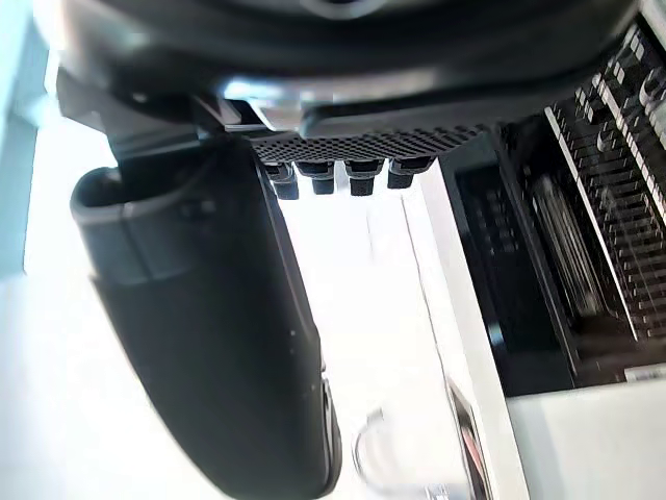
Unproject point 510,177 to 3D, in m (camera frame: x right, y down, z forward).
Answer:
(0.309, -0.145, 0.574)

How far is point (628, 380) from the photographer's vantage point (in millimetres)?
482

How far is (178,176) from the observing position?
0.047 metres

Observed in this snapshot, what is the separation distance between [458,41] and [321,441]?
3.38 inches

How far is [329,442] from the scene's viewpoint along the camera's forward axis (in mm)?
83

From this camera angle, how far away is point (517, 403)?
504mm

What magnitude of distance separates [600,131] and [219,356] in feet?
2.448

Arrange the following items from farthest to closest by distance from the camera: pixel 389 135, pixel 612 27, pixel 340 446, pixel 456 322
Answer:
pixel 456 322 → pixel 340 446 → pixel 389 135 → pixel 612 27

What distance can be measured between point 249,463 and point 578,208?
66.9cm

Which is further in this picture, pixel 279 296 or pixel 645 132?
pixel 645 132

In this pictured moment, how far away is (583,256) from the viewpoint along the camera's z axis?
54.0 cm

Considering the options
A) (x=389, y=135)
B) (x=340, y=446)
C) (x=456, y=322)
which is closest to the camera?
(x=389, y=135)

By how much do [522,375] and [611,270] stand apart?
23.3cm

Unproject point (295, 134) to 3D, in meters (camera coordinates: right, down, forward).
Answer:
(-0.010, -0.026, 0.066)

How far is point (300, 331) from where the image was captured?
6.8 cm

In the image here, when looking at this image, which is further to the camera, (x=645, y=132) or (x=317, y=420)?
(x=645, y=132)

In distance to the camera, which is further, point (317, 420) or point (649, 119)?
point (649, 119)

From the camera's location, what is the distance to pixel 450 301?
0.523 m

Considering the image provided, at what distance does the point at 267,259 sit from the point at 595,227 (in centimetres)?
66.8

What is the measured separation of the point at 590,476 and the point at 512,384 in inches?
6.43

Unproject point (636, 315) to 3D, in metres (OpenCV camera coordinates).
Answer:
(0.473, 0.092, 0.502)

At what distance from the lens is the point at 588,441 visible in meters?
0.477

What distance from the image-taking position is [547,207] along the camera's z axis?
22.34 inches
